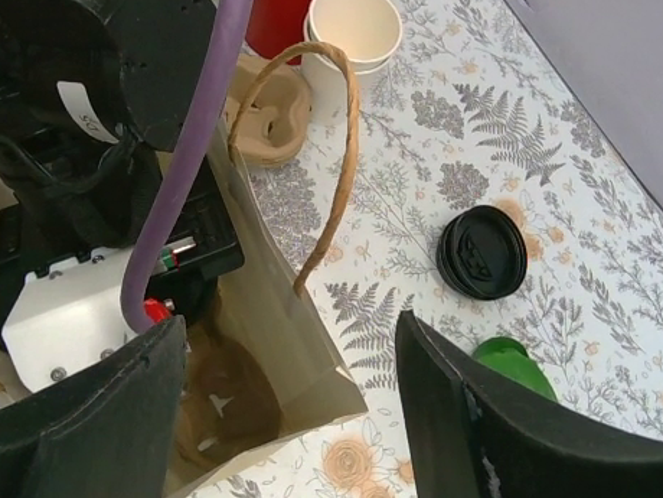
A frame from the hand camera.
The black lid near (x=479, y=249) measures 9.4 cm across.
